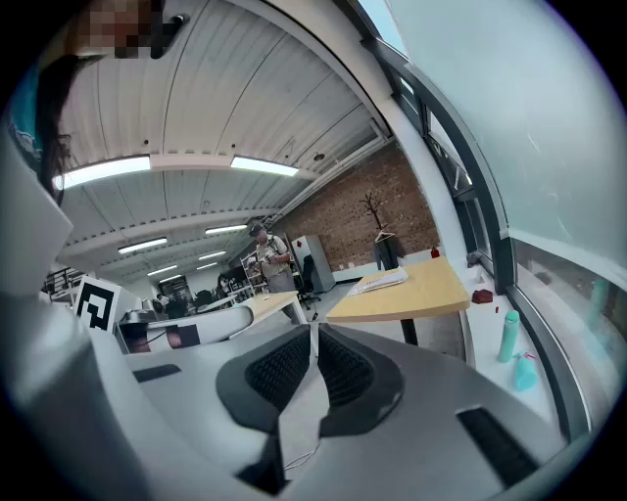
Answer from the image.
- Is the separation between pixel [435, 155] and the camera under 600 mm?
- no
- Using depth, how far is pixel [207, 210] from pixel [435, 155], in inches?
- 170.9 in
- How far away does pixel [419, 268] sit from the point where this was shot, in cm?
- 81.0 cm
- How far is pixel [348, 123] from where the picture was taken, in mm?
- 2063 mm
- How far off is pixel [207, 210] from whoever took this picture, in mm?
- 3036 mm
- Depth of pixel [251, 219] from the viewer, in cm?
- 472.8 cm
